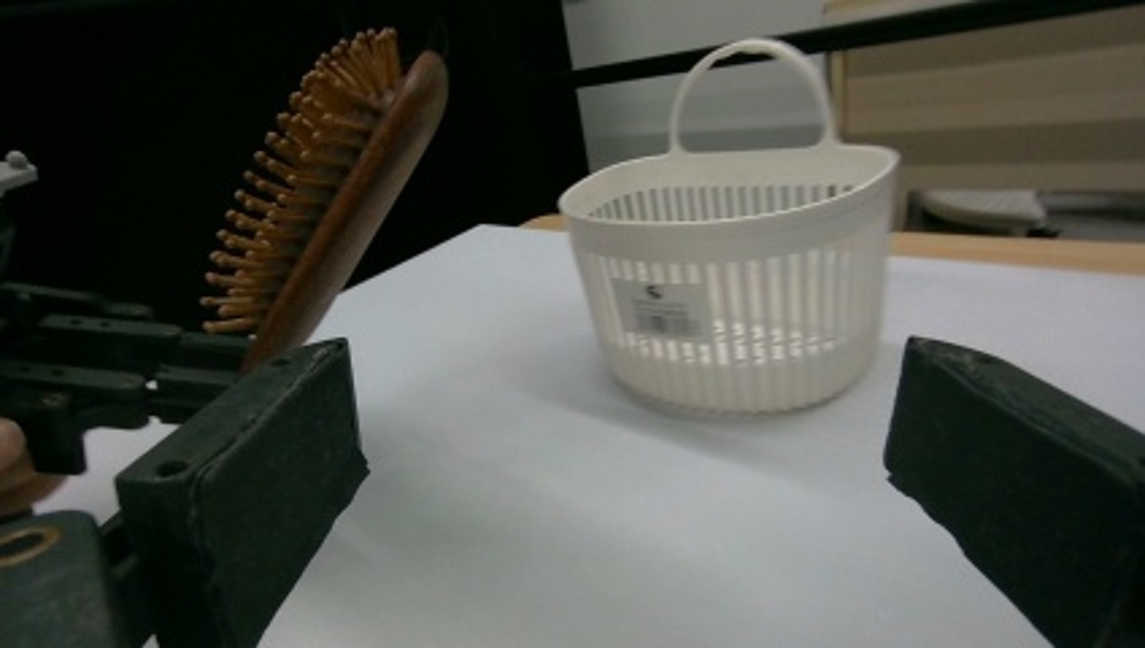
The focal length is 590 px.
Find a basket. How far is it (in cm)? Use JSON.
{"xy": [735, 271], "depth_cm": 24.0}
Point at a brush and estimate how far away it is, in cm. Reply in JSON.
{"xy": [333, 176], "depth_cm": 19.2}
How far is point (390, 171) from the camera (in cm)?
18.0
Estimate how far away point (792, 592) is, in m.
0.195
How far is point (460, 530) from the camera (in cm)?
25.3
